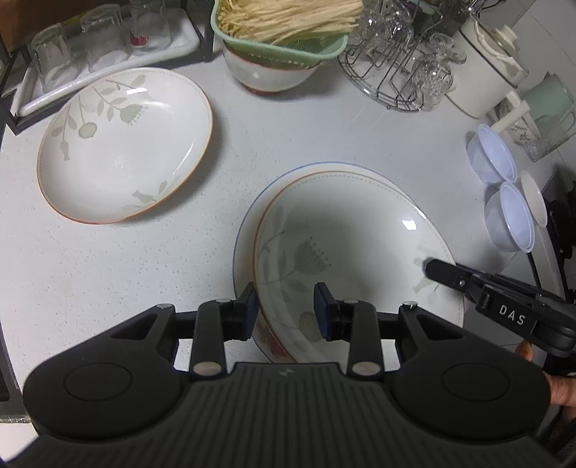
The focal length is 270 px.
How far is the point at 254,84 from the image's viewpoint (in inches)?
10.29

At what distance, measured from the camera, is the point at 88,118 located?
21.6 centimetres

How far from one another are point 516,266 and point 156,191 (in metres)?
0.527

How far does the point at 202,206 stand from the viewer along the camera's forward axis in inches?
9.12

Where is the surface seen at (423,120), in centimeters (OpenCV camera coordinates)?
(21.9, -17.0, 37.2)

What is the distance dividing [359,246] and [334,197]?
48 millimetres

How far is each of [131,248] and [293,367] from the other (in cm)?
19.6

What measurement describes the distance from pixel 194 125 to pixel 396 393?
254 mm

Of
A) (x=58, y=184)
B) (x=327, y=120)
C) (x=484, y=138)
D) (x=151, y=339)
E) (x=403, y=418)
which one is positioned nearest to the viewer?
(x=403, y=418)

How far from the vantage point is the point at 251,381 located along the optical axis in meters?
0.055

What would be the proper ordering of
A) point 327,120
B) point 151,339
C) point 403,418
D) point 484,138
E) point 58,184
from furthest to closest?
point 484,138, point 327,120, point 58,184, point 151,339, point 403,418

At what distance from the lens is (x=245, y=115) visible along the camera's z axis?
0.279 metres

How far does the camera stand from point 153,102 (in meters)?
0.243

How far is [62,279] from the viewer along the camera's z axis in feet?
0.566

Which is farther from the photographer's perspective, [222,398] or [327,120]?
[327,120]

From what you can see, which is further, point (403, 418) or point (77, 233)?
point (77, 233)

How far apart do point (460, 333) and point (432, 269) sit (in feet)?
0.514

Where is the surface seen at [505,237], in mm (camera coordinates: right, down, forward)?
(322, 17, 301)

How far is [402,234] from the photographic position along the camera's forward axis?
8.59 inches

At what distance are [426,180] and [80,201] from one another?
39.9 centimetres

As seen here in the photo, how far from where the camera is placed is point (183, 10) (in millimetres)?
297

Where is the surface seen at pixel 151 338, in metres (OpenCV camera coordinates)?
(-0.041, 0.034, 0.068)

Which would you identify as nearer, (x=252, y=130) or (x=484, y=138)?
(x=252, y=130)
